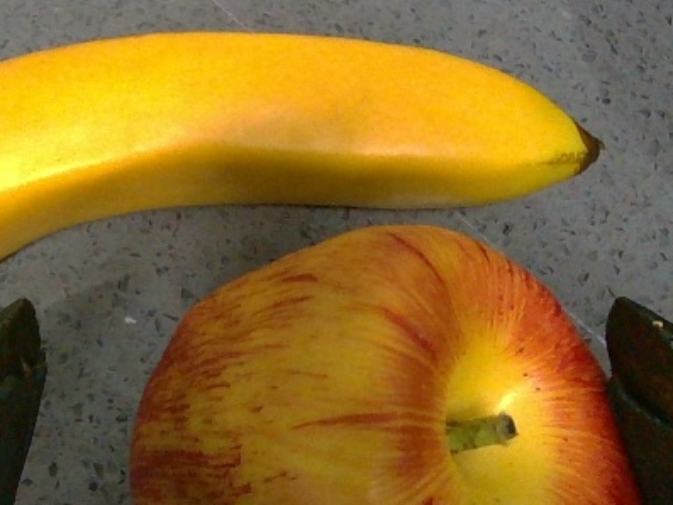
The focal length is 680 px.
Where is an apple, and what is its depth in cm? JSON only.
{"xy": [383, 414], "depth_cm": 7.8}
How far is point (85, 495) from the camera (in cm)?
13.7
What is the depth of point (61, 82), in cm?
14.2
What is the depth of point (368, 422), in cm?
7.7
